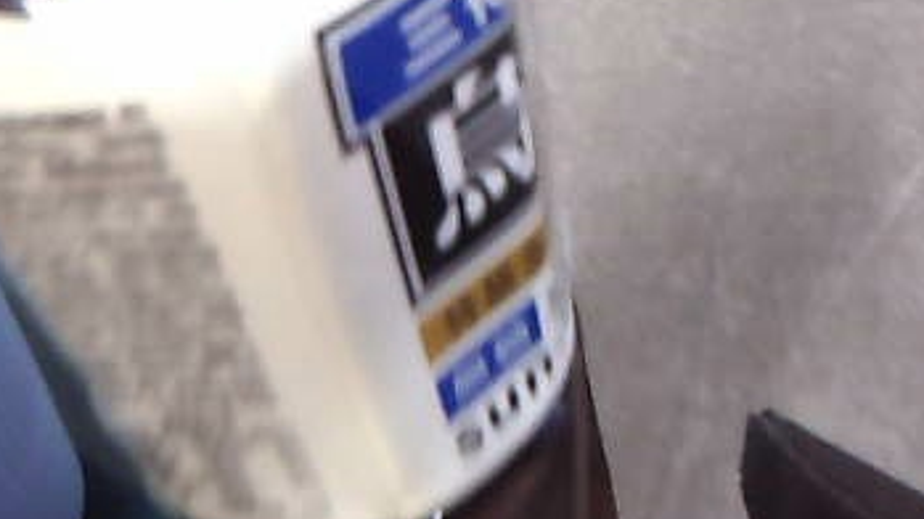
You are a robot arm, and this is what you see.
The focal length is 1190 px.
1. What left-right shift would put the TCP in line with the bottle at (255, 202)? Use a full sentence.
The arm's lateral step to align the jaws with the bottle at (255, 202) is 0.5 cm to the left.
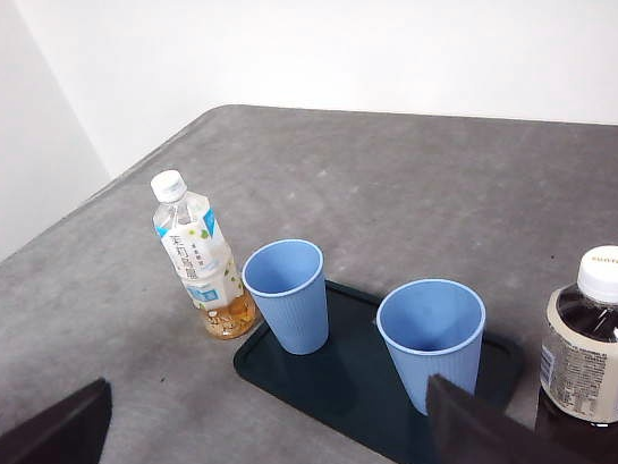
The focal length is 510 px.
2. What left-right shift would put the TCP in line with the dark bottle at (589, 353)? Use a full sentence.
The arm's lateral step to align the jaws with the dark bottle at (589, 353) is 18.1 cm to the right.
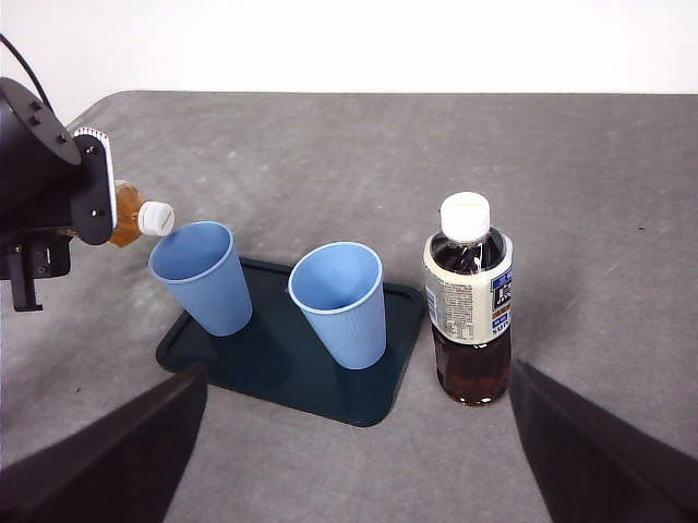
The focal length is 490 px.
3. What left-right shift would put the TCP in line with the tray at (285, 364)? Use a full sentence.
The arm's lateral step to align the jaws with the tray at (285, 364) is 7.3 cm to the left.
